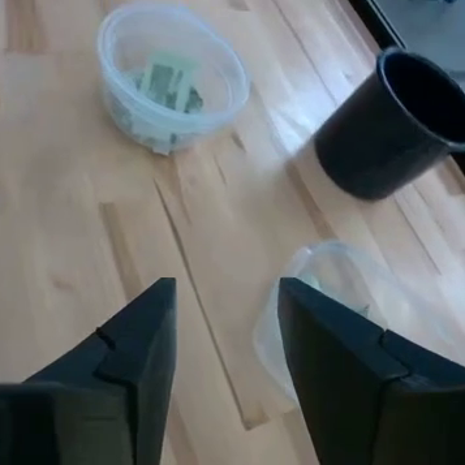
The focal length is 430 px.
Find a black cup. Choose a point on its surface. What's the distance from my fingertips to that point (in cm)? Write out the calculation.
Where the fingertips would meet: pixel (238, 301), depth ≈ 10.9 cm
Black cup: pixel (395, 123), depth ≈ 30.3 cm
Ahead = object depth - fingertip depth = 30.3 - 10.9 = 19.4 cm
Right of the fingertips ≈ 13.2 cm
Down from the fingertips ≈ -9.5 cm
Straight-line distance = sqrt(ahead^2 + right^2 + down^2) = sqrt(19.4^2 + 13.2^2 + (-9.5)^2) = 25.3 cm
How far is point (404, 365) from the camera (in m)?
0.06
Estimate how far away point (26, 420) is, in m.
0.04
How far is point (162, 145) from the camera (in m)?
0.29
